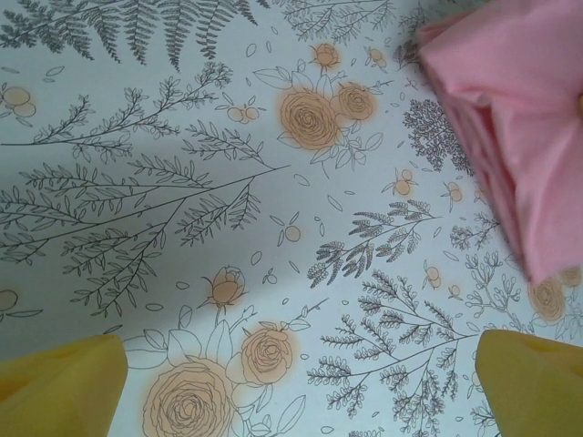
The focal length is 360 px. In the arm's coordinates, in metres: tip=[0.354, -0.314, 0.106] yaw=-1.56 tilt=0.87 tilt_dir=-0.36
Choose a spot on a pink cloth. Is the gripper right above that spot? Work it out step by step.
Pink cloth: at (503, 63)
Spot straight below the gripper: (229, 348)
Error right in the image ≈ 0.172 m
Error up in the image ≈ 0.185 m
Image right, in the arm's axes = (cos(yaw), sin(yaw)) = (cos(-1.56), sin(-1.56)) = (0.011, -1.000)
Image up, in the arm's axes = (-sin(yaw), cos(yaw)) = (1.000, 0.011)
Move = error right × image right + error up × image up = 0.172 × (0.011, -1.000) + 0.185 × (1.000, 0.011) = (0.187, -0.170) m
Target = tip + move = (0.354, -0.314) + (0.187, -0.170) = (0.541, -0.484) m
Distance to move = √(0.187² + (-0.170)²) = 0.253 m
Lined up (within 0.02 m)? 0.253 ≥ 0.02, so no
